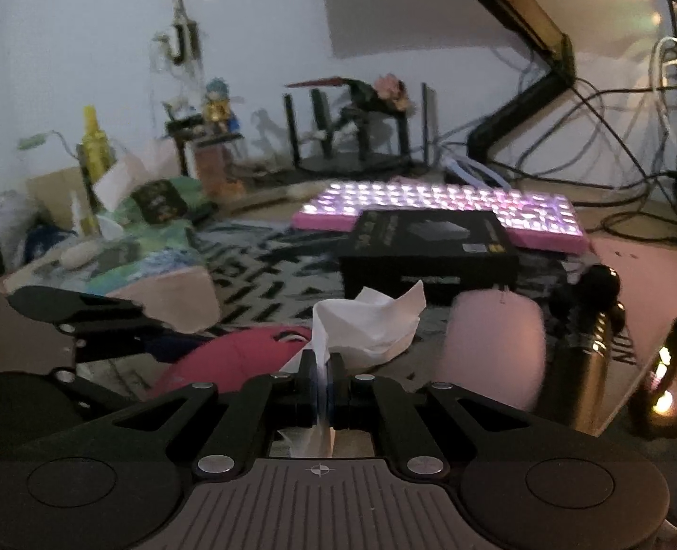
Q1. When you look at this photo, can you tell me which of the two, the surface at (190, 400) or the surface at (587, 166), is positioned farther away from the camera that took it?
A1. The surface at (587, 166).

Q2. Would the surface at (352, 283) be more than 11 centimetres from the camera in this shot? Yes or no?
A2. yes

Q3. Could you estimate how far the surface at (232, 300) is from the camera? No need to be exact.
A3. Around 28 centimetres.

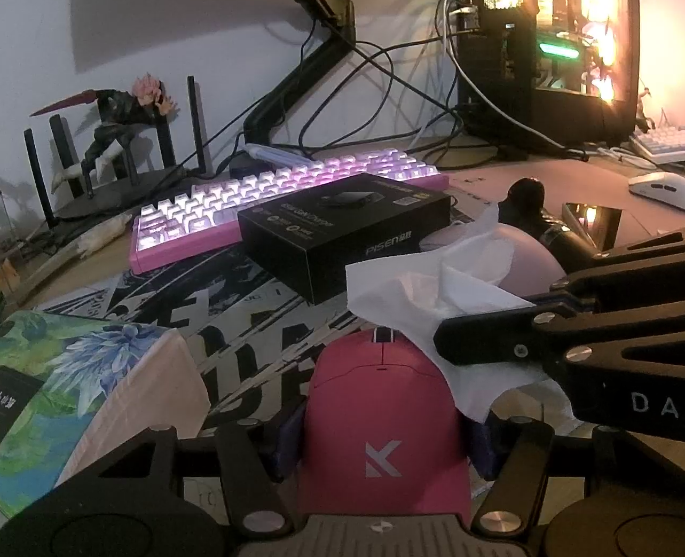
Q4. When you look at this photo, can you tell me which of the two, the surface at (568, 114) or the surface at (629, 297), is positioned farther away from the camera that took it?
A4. The surface at (568, 114).

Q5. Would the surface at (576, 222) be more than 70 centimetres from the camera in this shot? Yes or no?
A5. no

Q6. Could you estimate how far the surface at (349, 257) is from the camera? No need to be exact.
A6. Around 25 centimetres.

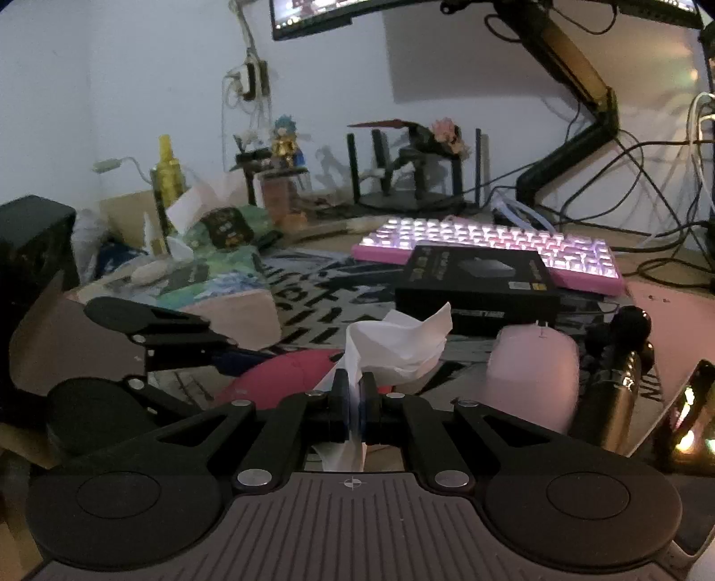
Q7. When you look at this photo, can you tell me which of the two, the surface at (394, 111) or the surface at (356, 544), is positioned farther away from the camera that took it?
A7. The surface at (394, 111).

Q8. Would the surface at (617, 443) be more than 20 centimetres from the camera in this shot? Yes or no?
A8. no

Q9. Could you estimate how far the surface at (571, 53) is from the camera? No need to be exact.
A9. Around 32 centimetres.

